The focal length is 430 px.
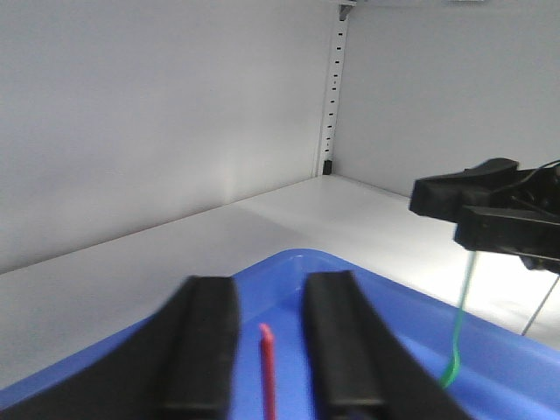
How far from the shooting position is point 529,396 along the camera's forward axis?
27.5 cm

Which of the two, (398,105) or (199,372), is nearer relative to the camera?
(199,372)

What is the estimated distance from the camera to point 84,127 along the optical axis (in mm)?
415

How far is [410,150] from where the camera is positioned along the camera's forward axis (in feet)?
2.026

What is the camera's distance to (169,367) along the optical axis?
7.2 cm

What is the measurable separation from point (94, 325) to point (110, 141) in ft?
0.622

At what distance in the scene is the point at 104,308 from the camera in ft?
1.161

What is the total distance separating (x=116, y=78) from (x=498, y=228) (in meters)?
0.360

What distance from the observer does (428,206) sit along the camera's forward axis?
257mm

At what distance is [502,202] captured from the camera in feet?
0.842

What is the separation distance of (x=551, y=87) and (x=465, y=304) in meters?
0.273

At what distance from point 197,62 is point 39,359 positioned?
0.331 meters

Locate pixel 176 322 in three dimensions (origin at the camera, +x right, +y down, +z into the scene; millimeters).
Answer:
(-18, 26, 85)

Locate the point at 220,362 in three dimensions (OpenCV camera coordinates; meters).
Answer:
(-0.009, 0.029, 0.074)

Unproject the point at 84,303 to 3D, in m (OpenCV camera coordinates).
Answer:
(-0.153, 0.093, 0.359)

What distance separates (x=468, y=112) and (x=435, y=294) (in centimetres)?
26.5

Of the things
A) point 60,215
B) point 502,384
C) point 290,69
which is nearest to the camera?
point 502,384

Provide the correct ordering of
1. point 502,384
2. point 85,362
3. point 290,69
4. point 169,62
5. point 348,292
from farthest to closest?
point 290,69, point 169,62, point 502,384, point 85,362, point 348,292

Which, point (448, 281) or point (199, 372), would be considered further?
point (448, 281)

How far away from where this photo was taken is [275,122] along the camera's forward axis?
0.615 m

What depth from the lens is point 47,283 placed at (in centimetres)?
38.3

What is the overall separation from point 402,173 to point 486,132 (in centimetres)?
12.8
